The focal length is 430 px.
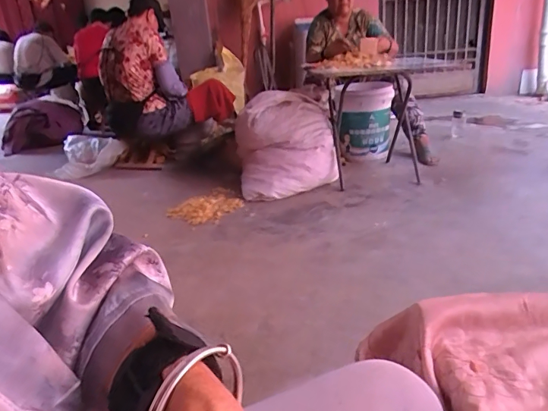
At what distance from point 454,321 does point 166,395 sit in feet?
1.117

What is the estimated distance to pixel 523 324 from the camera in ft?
1.406

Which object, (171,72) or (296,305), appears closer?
(296,305)

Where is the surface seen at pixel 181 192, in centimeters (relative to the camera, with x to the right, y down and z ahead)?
(-44.4, -6.0, 208.3)

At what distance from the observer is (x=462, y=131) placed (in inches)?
106.55

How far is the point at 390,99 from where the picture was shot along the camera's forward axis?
2.072m

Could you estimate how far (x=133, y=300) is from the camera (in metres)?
0.228

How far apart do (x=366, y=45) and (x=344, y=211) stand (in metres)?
0.821

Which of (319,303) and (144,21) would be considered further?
(144,21)

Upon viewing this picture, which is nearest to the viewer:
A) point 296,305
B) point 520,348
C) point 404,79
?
point 520,348

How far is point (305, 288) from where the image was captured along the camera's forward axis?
1.180 metres

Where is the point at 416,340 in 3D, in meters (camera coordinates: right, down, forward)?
(0.147, 0.140, 0.448)

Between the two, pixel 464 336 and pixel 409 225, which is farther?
pixel 409 225

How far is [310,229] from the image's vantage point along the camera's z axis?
1.482 meters

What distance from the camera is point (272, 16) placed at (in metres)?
2.431

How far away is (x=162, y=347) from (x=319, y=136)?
1.621 meters

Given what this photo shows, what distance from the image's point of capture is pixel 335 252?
1371mm

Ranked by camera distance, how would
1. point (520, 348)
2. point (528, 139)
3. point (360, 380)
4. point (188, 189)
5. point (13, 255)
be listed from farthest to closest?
point (528, 139)
point (188, 189)
point (520, 348)
point (360, 380)
point (13, 255)

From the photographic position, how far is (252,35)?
8.357 ft

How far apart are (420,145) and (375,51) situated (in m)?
0.595

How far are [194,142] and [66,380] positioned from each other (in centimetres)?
199.0

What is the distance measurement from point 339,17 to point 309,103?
43.4cm

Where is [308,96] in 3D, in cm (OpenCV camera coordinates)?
(14.6, -46.1, 183.1)
